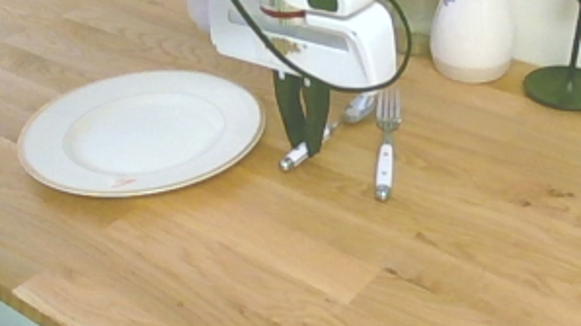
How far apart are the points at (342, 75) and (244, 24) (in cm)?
11.4
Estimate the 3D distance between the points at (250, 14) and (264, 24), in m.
0.017
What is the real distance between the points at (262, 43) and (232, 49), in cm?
4.3
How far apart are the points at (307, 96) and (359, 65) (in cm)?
8.9
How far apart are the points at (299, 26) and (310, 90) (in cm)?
6.8
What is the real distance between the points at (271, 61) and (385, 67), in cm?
12.2
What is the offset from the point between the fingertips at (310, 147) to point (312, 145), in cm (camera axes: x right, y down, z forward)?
0.4, 0.0, -2.0
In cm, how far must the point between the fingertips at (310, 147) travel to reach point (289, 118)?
4.1
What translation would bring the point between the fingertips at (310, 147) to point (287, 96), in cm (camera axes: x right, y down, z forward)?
-2.0, -4.6, -4.0
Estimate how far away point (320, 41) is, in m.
0.689
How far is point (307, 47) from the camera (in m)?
0.700
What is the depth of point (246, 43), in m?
0.741
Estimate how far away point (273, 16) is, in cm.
68.2
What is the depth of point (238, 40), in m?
0.744
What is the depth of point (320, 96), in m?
0.743
